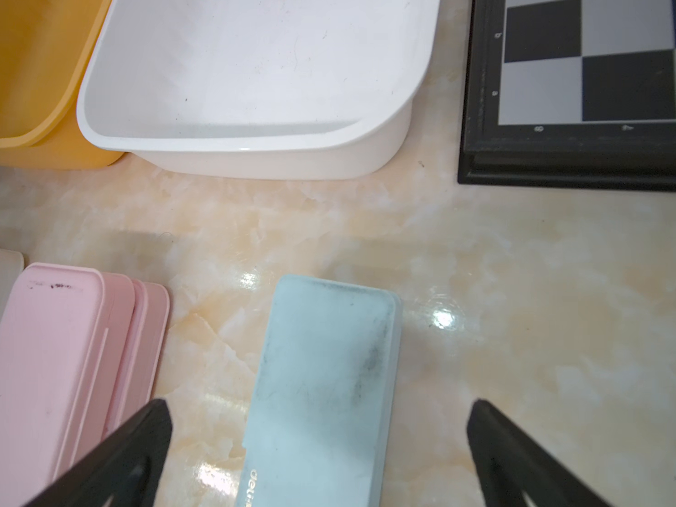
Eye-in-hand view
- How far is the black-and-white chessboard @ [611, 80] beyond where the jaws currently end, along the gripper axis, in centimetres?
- 10.8 cm.
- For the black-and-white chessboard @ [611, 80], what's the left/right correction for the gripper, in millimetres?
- Approximately 142 mm to the right.
